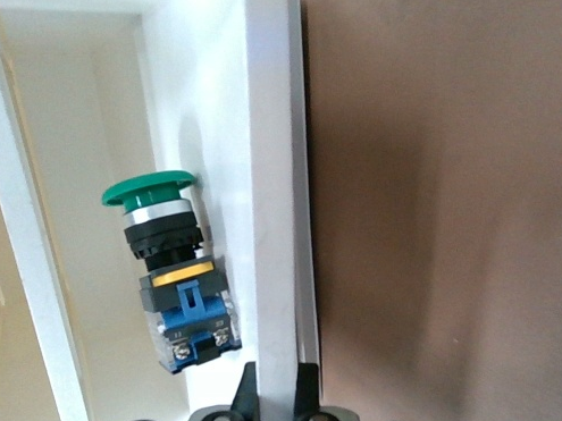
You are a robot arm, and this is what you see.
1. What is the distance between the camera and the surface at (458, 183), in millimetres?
174
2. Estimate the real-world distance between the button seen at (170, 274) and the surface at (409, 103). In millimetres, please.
127
